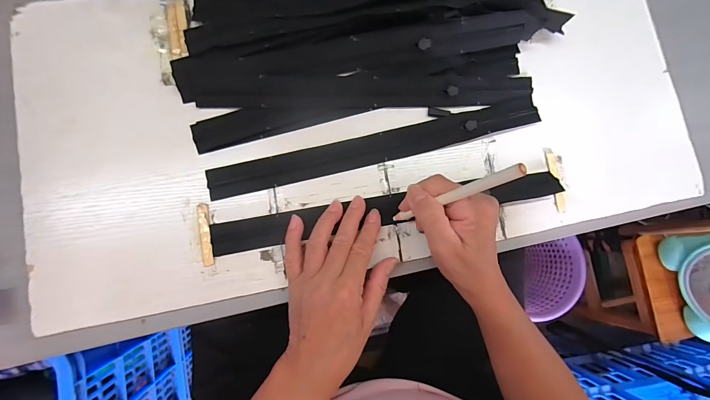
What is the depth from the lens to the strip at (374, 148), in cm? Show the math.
Edge pixels: (207, 186), (536, 110)
Physical span across the view ~ 34.9 cm
Apparent span = sqrt((536 - 207)**2 + (186 - 110)**2) = 338 px
Focal length ~ 320 px
Depth = focal length * physical span / apparent span = 320 * 34.9 / 338 = 33.0 cm
